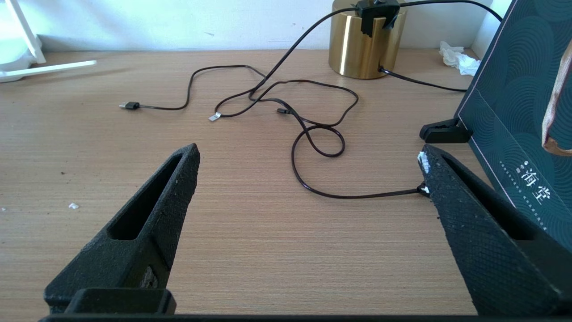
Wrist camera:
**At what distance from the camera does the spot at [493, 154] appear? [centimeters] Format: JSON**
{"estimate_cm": 32.7}

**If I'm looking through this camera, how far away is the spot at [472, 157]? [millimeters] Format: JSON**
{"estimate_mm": 361}

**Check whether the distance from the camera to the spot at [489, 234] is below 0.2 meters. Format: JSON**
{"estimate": true}

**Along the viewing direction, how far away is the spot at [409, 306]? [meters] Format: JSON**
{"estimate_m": 0.243}

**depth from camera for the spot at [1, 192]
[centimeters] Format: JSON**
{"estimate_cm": 33.6}

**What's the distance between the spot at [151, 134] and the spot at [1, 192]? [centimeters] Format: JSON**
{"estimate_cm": 17.8}

